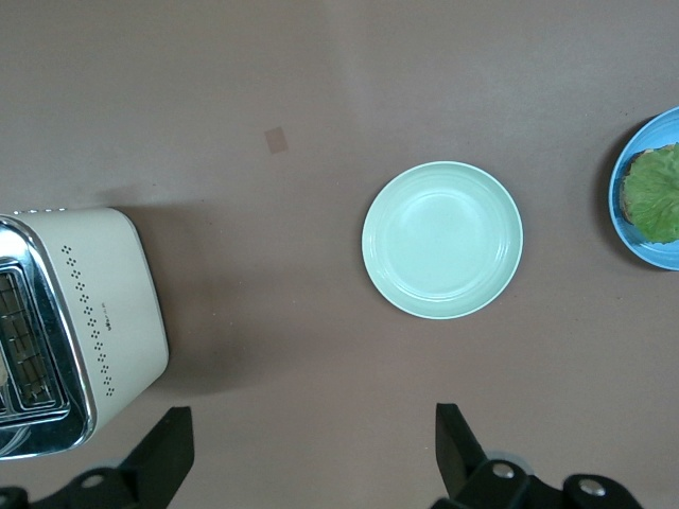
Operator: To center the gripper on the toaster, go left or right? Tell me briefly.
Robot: From what I can see, left.
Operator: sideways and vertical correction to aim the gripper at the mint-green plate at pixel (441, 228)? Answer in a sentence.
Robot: Shift it 13.7 centimetres right and 6.9 centimetres up.
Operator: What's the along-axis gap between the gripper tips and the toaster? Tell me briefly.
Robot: 24.4 centimetres along the approach axis.
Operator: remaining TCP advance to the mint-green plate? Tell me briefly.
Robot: Looks like 37.2 centimetres.
